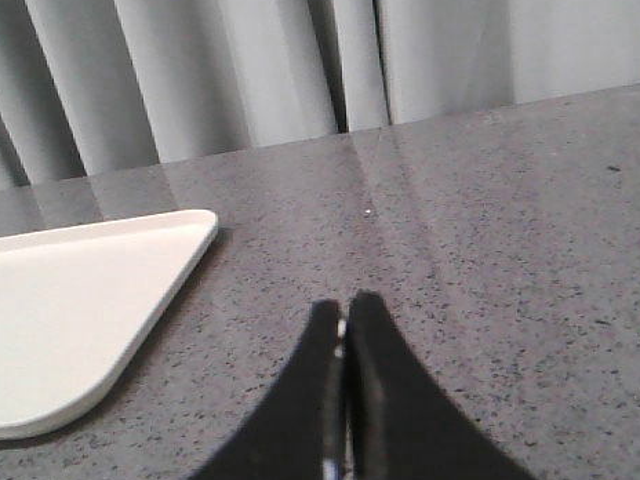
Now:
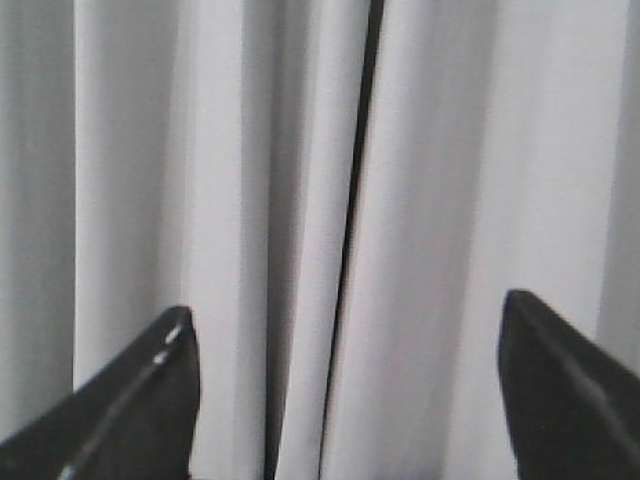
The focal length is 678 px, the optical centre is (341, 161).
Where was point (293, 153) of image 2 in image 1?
out of view
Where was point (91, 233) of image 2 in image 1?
out of view
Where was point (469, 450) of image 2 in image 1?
[536, 66]
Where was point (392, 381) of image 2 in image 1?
[441, 3]
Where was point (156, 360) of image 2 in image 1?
on the gripper
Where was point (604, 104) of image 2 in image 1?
out of view
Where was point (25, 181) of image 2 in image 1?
out of view
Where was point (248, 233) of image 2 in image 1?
out of view
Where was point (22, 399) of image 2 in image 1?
[100, 114]
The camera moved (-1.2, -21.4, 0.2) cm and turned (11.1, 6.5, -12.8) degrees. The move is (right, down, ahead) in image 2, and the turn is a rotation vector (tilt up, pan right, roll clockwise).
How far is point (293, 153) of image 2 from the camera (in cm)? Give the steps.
Same point in image 1: out of view, so can't triangulate
Depth ≈ 63.0 cm
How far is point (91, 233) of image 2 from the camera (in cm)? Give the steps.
Same point in image 1: out of view, so can't triangulate
Depth ≈ 61.9 cm
